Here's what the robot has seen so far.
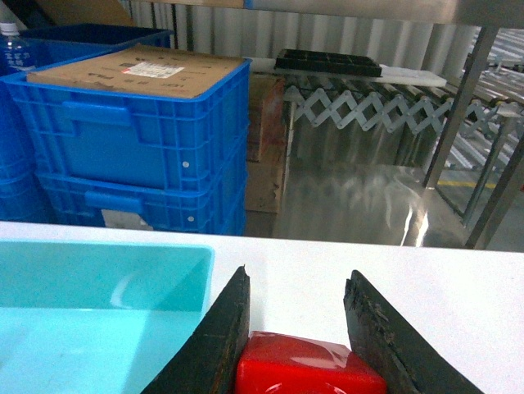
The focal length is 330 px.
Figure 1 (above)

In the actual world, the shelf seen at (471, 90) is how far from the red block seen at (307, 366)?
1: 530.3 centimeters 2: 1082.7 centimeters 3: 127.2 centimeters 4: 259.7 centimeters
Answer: 3
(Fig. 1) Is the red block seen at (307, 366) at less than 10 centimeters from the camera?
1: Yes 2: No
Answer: 1
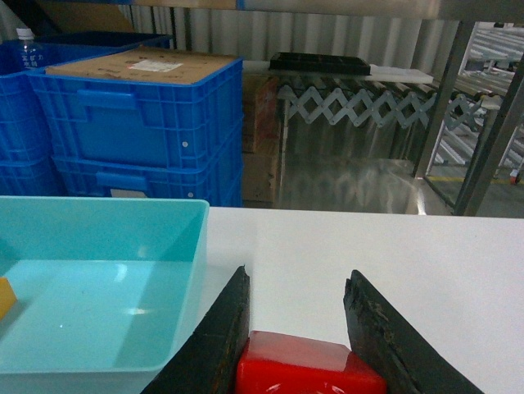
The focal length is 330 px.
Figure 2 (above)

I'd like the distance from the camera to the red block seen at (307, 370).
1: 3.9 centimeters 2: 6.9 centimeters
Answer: 2
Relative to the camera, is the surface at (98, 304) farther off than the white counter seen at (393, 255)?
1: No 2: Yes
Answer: 1
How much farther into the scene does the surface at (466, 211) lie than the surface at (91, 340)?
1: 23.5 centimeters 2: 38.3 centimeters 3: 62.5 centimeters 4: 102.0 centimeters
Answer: 3
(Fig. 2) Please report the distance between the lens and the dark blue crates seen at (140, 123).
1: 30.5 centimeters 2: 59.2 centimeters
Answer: 2
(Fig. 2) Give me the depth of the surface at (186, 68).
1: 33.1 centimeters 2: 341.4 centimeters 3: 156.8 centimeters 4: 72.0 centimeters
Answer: 4
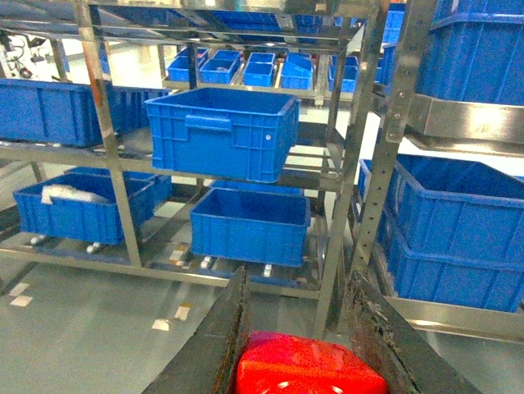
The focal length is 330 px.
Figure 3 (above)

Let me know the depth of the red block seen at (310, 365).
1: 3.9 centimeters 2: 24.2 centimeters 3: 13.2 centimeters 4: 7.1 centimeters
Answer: 4
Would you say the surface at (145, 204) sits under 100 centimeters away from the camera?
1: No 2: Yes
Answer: 1
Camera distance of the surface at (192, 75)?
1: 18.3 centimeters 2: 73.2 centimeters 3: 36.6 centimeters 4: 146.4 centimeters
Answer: 4
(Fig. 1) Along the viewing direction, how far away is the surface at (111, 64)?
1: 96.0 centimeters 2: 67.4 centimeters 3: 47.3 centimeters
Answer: 2
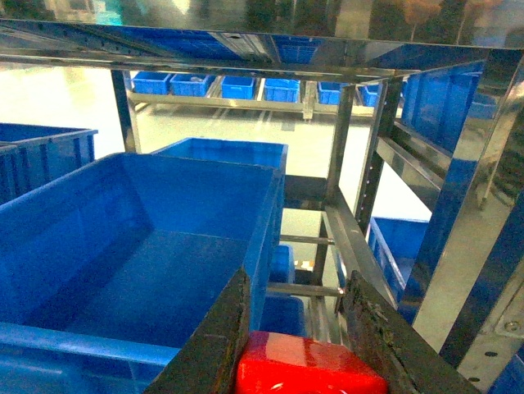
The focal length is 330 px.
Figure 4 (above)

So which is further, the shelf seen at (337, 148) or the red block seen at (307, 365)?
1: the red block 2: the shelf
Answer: 2
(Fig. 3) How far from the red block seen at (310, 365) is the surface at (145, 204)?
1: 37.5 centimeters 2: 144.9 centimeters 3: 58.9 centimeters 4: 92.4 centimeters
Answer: 2
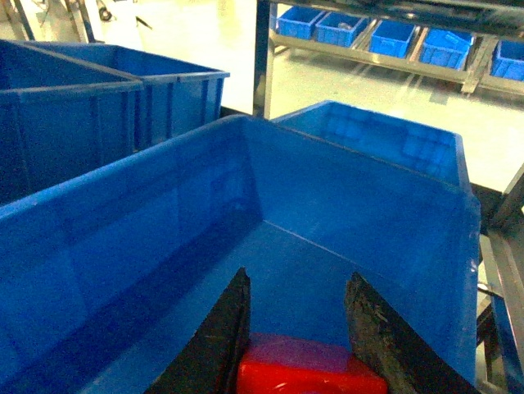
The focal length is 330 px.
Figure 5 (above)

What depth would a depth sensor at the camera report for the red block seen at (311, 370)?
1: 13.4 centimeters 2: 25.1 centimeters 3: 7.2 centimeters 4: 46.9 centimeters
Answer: 3
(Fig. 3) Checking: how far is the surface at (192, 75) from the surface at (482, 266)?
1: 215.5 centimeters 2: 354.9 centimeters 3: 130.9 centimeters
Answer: 3
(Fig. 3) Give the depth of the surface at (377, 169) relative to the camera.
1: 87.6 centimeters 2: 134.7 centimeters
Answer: 1
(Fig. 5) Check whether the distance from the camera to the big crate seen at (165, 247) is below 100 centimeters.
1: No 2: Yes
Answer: 2
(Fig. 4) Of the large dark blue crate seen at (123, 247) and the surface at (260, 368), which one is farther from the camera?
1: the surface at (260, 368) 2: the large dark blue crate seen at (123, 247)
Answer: 2
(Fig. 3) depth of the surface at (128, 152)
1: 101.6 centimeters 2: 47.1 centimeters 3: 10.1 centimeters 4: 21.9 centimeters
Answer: 1
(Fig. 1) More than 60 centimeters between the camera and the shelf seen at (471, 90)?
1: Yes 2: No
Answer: 1
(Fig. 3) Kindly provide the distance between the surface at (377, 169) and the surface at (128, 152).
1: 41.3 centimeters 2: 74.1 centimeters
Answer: 2
